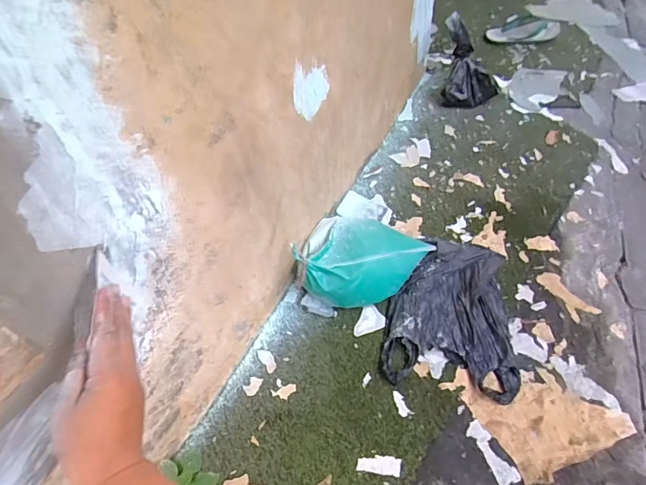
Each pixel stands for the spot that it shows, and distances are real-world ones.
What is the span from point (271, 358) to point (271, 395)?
0.071m

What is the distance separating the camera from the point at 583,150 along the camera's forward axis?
1.223m

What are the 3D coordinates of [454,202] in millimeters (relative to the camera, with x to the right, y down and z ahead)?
(335, -101, 1081)

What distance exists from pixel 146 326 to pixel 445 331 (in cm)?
57.1

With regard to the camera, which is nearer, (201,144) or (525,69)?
(201,144)

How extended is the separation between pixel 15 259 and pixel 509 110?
1343 millimetres

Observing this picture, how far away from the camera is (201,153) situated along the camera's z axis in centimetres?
52.5

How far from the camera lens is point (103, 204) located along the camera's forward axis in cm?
41.7

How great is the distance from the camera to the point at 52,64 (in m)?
0.331

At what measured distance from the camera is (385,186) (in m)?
1.100

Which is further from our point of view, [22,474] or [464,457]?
[464,457]

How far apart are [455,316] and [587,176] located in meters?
0.632

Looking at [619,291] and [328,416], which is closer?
[328,416]

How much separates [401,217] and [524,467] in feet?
1.875

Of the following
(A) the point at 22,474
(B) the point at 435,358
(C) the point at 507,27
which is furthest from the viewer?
(C) the point at 507,27

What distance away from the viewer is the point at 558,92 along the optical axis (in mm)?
1399

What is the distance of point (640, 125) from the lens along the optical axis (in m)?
1.387

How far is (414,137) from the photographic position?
1230mm

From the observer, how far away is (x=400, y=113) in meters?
1.279

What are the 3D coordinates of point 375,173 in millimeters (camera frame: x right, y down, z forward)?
(138, -182, 1125)

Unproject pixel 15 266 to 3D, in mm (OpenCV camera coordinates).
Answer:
(-256, 20, 356)

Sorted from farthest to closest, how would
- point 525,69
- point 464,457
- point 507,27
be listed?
point 507,27, point 525,69, point 464,457

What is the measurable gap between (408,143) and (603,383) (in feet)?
2.453
